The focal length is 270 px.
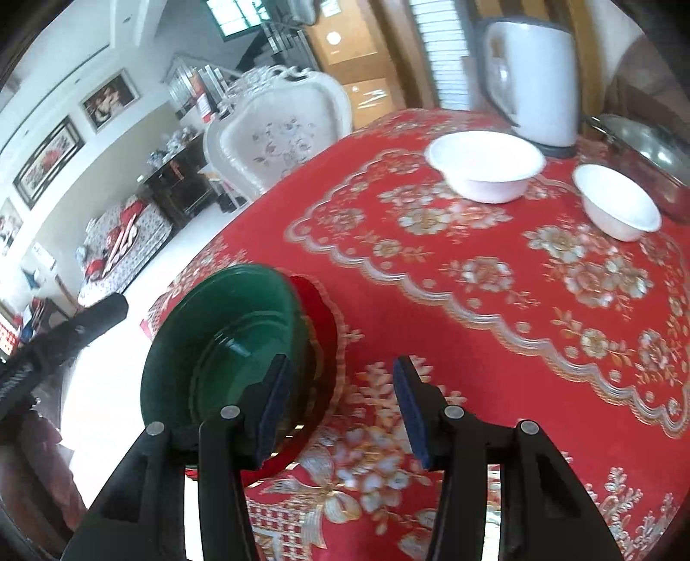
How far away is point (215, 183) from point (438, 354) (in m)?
2.815

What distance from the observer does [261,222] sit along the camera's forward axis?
1.415ft

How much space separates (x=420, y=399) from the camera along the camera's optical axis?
0.278ft

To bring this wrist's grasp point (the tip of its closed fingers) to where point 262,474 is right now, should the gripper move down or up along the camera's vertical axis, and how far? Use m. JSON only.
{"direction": "down", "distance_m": 0.076}

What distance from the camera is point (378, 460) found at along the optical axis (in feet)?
0.535

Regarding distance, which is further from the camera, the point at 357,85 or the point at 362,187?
the point at 357,85

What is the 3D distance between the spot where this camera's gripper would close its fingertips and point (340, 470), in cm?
10.2

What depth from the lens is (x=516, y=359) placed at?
170 millimetres

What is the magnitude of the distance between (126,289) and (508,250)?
3.584m

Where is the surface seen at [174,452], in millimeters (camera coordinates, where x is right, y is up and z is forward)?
(-53, -50, 61)

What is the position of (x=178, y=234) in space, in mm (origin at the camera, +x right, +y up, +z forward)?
(-1961, 704, 2714)

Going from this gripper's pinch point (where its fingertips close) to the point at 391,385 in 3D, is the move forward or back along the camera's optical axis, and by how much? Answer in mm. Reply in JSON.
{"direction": "forward", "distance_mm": 67}

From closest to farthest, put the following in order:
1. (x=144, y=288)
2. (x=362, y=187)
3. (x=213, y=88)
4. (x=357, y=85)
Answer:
(x=362, y=187)
(x=357, y=85)
(x=213, y=88)
(x=144, y=288)

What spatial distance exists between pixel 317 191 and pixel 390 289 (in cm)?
25.8

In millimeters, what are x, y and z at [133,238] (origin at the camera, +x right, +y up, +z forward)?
(-2420, 635, 2344)

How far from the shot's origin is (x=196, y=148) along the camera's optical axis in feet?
8.267

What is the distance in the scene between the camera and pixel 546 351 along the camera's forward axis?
0.162 meters

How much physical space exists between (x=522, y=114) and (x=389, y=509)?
545 millimetres

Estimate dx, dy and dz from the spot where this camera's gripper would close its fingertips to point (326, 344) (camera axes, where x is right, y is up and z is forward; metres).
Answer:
(-0.012, 0.001, 0.053)

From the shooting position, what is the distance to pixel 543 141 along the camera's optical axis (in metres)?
0.296

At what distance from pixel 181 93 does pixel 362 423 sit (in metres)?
4.071

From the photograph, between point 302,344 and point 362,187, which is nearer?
point 302,344

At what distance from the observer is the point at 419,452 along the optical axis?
0.226 ft

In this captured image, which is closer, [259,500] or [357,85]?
[259,500]

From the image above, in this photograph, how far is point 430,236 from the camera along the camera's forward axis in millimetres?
278

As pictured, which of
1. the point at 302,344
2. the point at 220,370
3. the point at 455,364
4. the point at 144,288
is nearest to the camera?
the point at 302,344

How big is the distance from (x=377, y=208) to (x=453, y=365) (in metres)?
0.232
